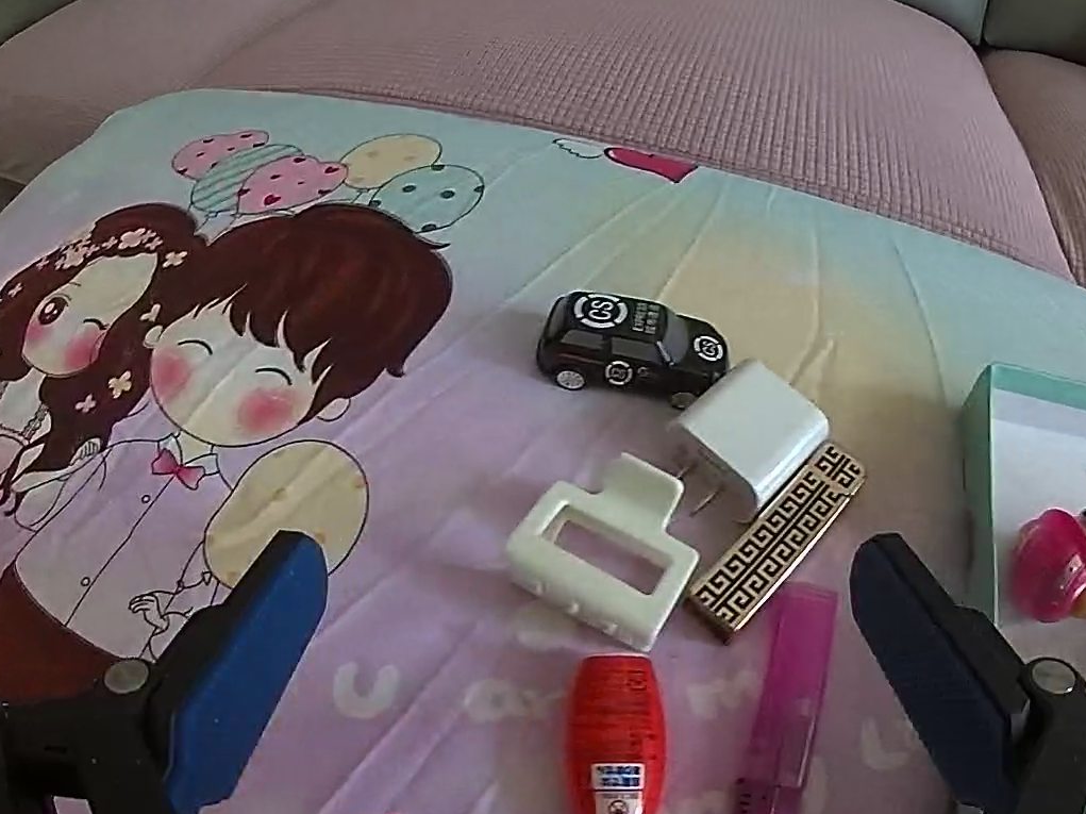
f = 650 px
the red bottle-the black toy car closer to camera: The red bottle.
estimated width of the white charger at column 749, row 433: 0.041 m.
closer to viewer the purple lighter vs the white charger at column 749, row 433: The purple lighter.
